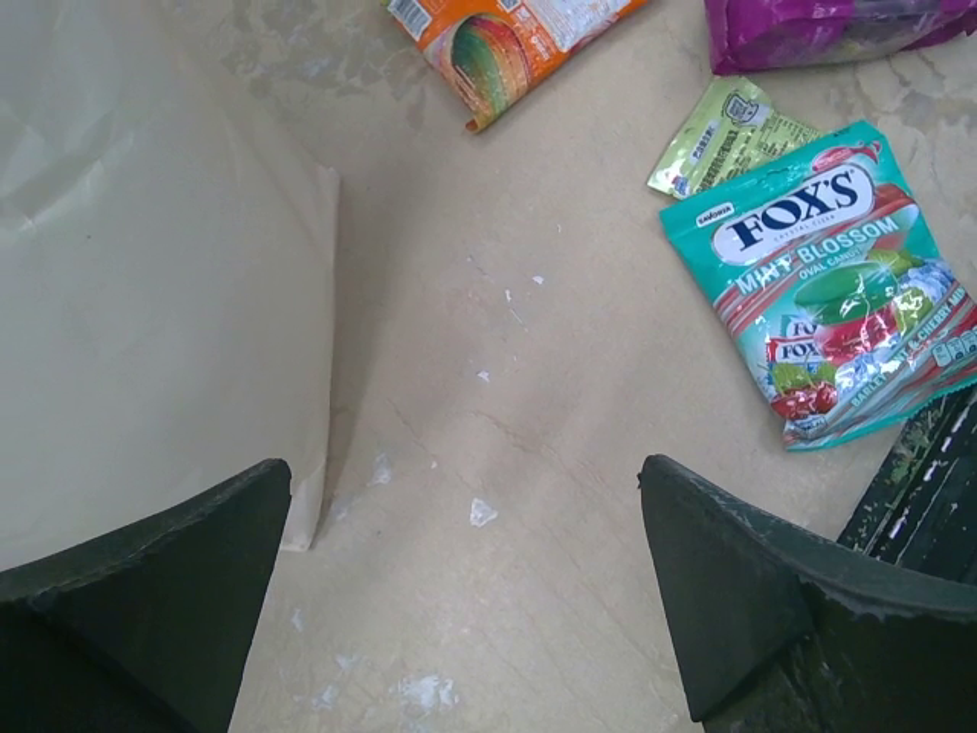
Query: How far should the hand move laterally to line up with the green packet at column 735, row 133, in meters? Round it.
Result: 0.16 meters right
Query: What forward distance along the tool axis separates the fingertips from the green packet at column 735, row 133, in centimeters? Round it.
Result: about 28 centimeters
